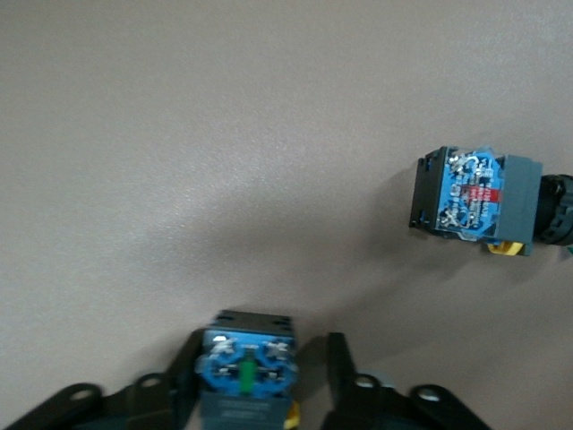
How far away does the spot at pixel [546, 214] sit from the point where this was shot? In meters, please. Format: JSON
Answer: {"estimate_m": 0.133}
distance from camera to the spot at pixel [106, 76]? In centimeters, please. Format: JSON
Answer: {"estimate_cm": 15.6}
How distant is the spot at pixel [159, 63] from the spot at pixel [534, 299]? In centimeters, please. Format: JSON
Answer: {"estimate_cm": 20.7}
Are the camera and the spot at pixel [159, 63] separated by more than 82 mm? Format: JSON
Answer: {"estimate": true}
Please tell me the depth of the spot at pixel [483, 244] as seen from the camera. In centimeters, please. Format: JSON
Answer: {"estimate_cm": 16.2}
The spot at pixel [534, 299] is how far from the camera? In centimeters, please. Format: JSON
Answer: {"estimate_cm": 16.3}
